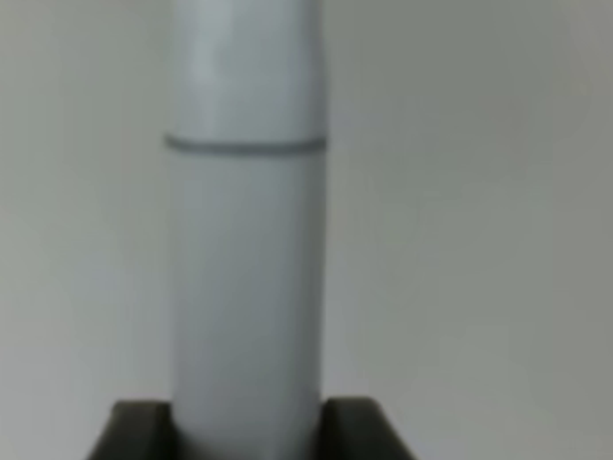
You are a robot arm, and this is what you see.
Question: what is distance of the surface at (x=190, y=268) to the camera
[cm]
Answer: 10.6 centimeters

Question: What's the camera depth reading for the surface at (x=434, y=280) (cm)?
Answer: 19.0 centimeters

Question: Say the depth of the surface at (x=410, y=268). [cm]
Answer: 18.9 centimeters

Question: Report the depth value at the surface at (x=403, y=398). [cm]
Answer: 19.7 centimeters

